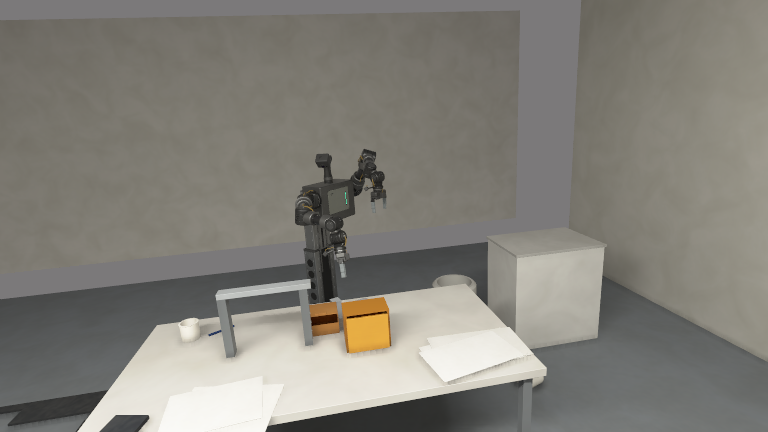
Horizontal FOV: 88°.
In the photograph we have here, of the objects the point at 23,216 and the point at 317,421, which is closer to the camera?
the point at 317,421

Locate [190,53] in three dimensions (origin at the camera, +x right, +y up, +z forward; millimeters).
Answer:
(-2651, 2226, 5448)

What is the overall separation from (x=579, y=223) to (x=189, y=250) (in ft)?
17.882

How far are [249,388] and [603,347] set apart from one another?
2.689m

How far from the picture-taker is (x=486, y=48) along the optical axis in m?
6.157

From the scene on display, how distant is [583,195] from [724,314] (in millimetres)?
1825

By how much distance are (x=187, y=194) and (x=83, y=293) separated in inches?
70.82

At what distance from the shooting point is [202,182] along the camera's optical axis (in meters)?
5.856

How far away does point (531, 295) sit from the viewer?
9.890ft

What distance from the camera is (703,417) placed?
2358mm

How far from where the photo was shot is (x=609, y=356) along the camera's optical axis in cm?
297.9

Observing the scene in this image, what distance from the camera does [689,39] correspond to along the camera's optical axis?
10.282 feet

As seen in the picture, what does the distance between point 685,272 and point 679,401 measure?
1320 mm

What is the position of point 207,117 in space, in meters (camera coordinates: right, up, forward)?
(-2.516, 1.404, 5.669)

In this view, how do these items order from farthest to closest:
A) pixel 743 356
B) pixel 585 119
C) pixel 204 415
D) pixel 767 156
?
pixel 585 119
pixel 743 356
pixel 767 156
pixel 204 415

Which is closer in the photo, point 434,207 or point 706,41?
point 706,41

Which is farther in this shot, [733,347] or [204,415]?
[733,347]

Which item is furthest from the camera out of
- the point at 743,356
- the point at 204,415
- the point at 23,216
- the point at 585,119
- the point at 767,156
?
the point at 23,216

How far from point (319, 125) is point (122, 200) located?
3023 millimetres

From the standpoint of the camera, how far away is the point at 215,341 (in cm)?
210.6

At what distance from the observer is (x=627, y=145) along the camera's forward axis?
12.653 feet

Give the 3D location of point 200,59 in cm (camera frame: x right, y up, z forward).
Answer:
(-253.2, 215.9, 548.6)

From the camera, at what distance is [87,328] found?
3.904 meters
